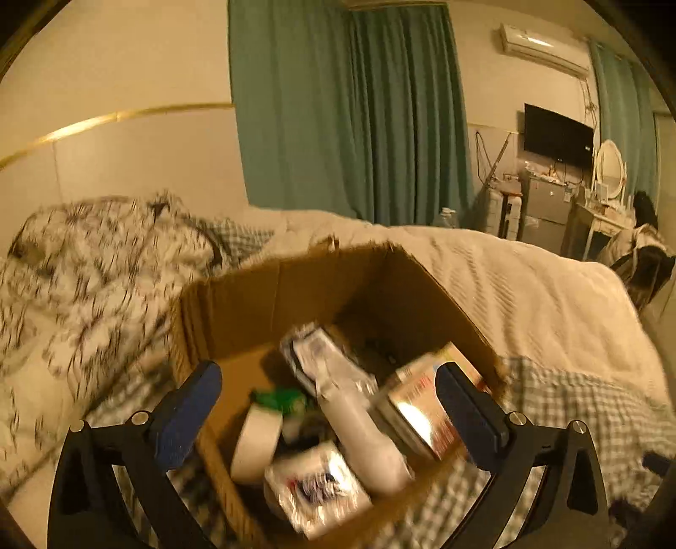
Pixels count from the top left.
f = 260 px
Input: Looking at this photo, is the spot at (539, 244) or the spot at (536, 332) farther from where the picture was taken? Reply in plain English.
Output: The spot at (539, 244) is the farther one.
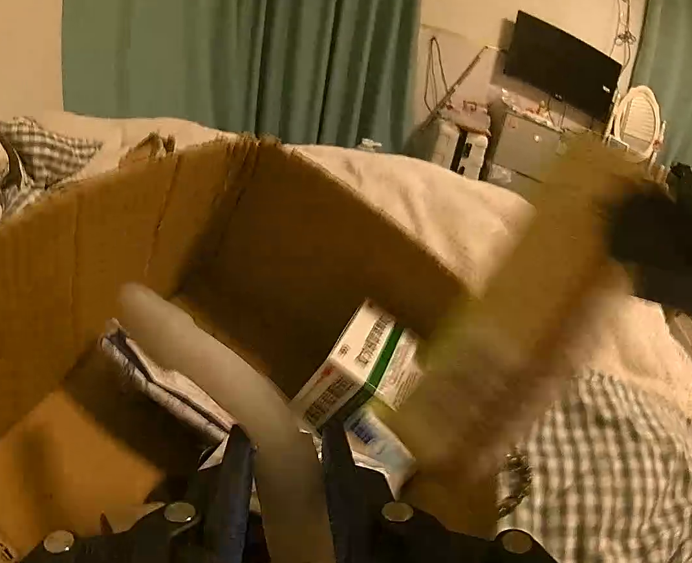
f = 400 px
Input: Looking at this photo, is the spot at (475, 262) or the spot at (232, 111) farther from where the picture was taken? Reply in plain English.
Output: The spot at (232, 111) is the farther one.
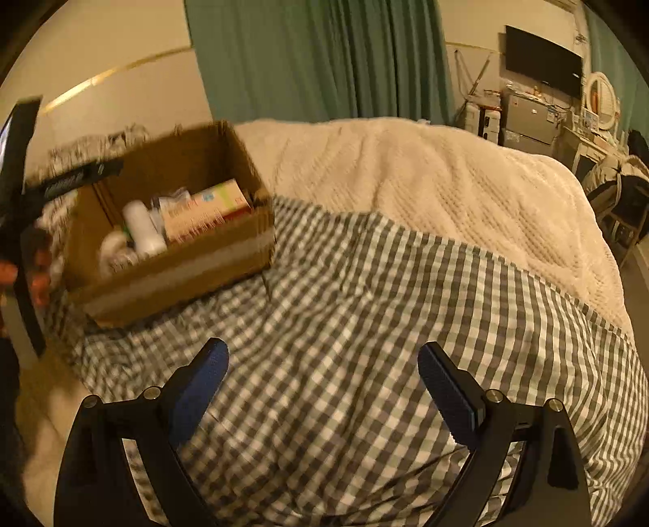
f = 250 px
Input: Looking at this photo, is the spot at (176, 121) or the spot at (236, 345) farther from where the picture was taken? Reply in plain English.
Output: The spot at (176, 121) is the farther one.
